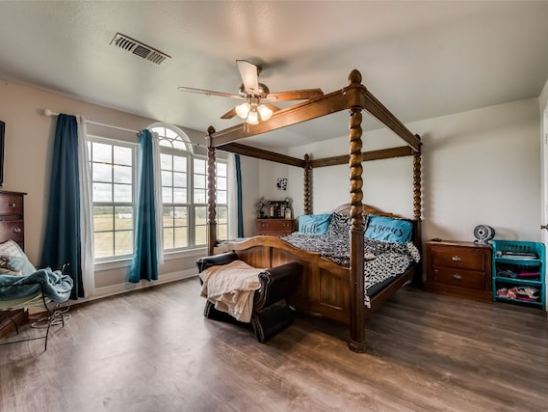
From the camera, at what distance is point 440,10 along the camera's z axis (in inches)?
65.4

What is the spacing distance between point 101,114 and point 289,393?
155 inches

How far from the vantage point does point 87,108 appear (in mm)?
3396

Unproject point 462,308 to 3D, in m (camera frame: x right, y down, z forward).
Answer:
(2.19, 1.18, 2.77)

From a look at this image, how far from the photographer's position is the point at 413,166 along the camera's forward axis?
376 cm

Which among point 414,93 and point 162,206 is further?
point 162,206

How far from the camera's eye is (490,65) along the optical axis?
90.4 inches

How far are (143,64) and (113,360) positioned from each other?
102 inches

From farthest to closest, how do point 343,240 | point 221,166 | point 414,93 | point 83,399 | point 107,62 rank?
point 221,166, point 343,240, point 414,93, point 107,62, point 83,399

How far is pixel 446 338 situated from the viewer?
2.15 m

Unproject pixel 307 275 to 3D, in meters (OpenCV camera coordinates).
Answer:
(0.35, 0.70, 2.50)

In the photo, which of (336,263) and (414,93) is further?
(414,93)

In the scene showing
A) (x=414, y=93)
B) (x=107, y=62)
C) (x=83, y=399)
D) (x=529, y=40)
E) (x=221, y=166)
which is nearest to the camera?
(x=83, y=399)

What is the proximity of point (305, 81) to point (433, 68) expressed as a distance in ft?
4.11

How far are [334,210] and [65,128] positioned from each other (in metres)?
4.16

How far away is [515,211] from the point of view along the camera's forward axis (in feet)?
10.2

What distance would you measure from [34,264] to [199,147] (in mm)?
2717

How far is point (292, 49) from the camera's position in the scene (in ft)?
6.95

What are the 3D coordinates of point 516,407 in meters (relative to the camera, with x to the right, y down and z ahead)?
(1.42, 1.17, 1.38)

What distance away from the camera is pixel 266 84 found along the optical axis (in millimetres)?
2720

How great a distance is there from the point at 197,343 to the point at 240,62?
2.39 metres

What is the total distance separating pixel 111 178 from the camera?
3.67 m

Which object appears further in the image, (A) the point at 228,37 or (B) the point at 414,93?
(B) the point at 414,93
